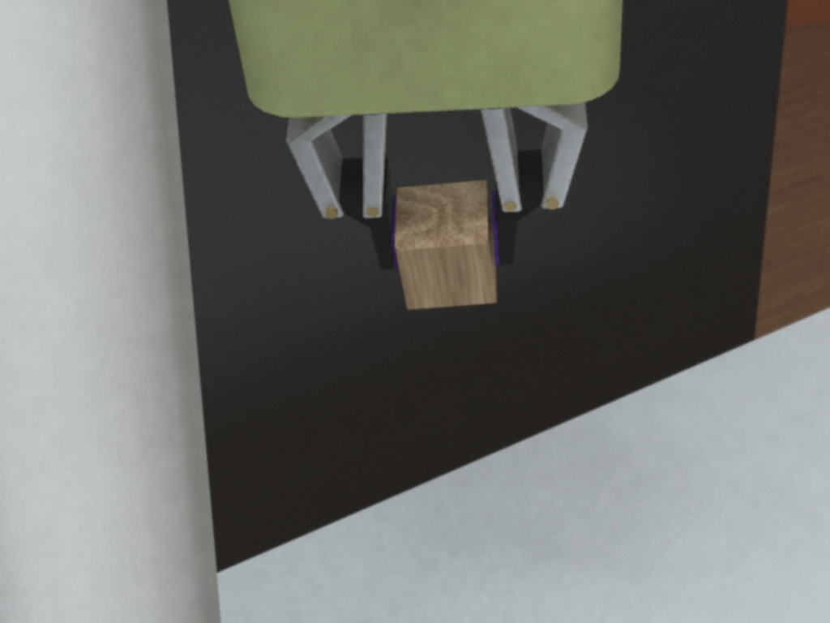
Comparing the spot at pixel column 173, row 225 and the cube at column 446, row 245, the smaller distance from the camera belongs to the spot at pixel column 173, row 225.
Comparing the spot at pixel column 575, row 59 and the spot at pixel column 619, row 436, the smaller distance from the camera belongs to the spot at pixel column 575, row 59.
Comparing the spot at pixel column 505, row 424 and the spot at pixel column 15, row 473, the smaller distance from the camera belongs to the spot at pixel column 15, row 473.
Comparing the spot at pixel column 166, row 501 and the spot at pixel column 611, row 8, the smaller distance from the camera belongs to the spot at pixel column 166, row 501.
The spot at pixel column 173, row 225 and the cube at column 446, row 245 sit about 28.1 cm from each other.
